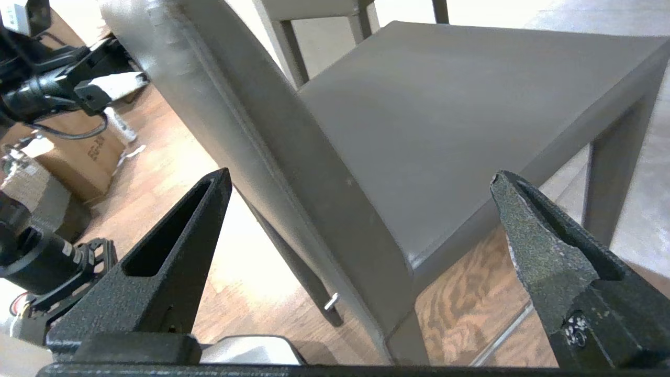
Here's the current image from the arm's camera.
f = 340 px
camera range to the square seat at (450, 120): 34.5 cm
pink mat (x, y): not in the image
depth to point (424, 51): 46.6 cm
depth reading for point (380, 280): 23.0 cm
